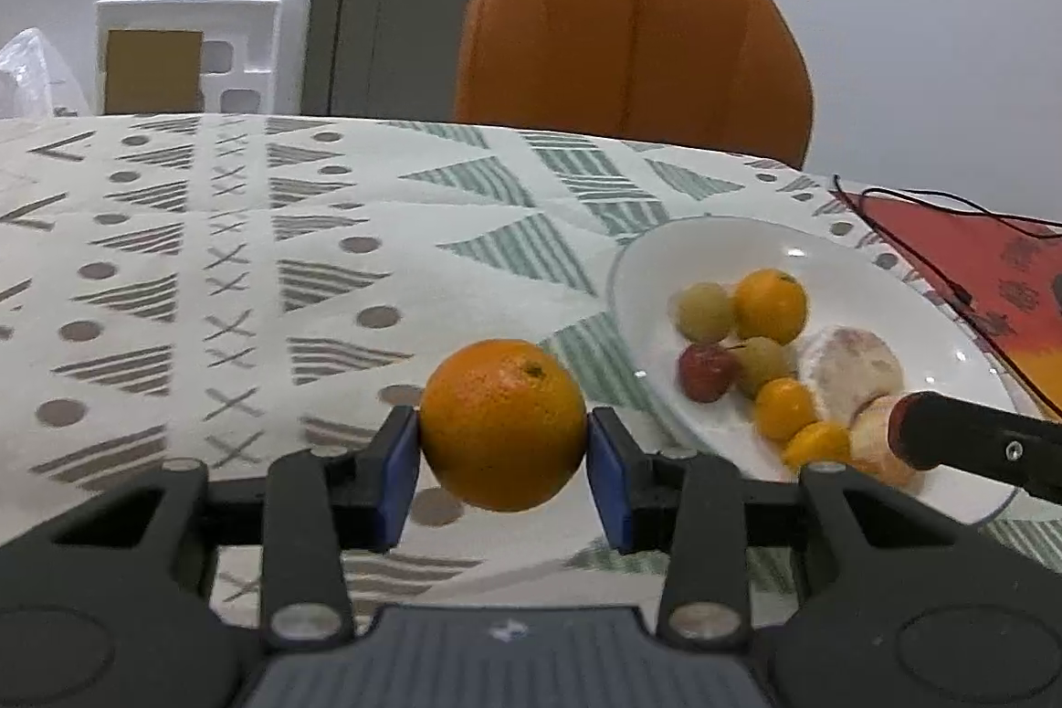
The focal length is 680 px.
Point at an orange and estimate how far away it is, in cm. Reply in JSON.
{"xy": [503, 425], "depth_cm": 12.4}
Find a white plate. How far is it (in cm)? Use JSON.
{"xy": [837, 289], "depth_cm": 33.1}
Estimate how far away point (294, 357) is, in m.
0.245
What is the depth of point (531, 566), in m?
0.193
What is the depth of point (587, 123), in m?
0.742
